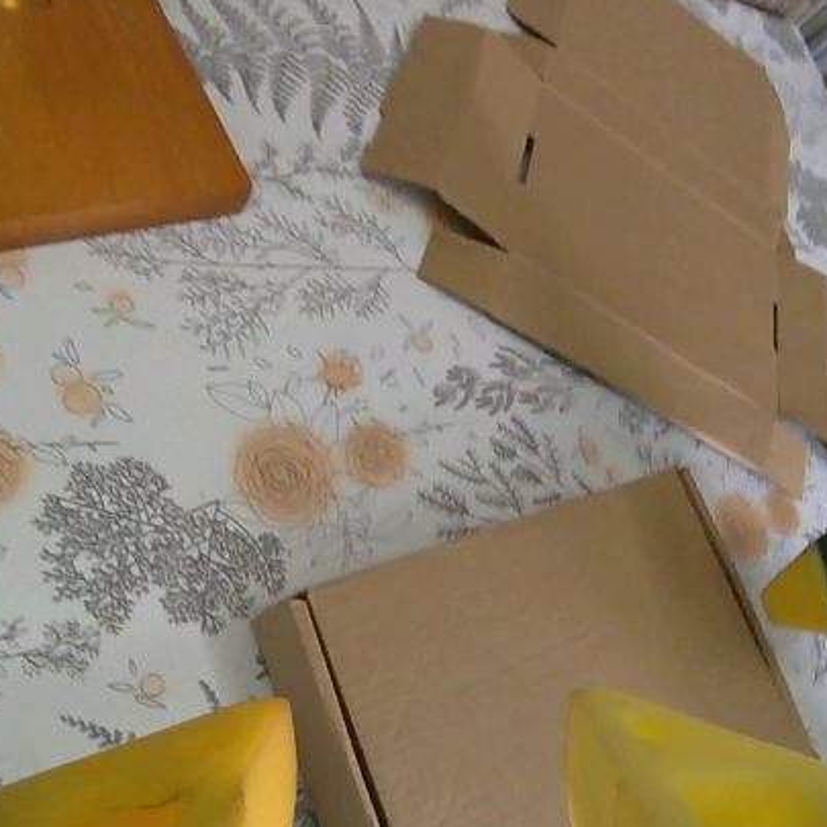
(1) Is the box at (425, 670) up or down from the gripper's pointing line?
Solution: down
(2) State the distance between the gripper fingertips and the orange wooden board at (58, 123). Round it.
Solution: 29 centimetres
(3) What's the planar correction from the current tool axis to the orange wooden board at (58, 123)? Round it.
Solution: left 14 centimetres, then up 5 centimetres
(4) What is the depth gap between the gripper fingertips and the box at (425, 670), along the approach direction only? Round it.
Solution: 13 centimetres
